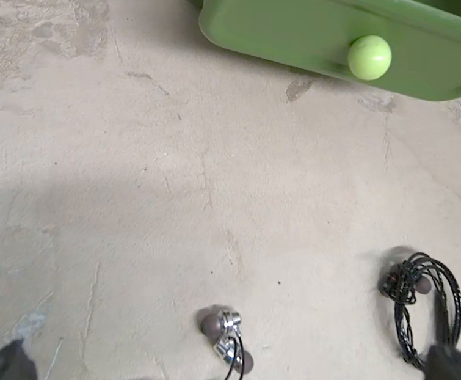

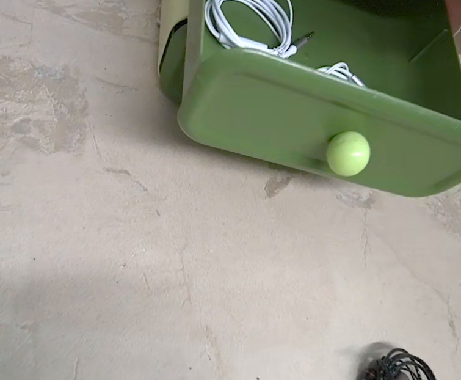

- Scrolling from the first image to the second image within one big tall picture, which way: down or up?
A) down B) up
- B) up
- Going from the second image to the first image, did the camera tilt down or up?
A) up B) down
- B) down
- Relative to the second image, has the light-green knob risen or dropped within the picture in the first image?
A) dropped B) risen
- B) risen
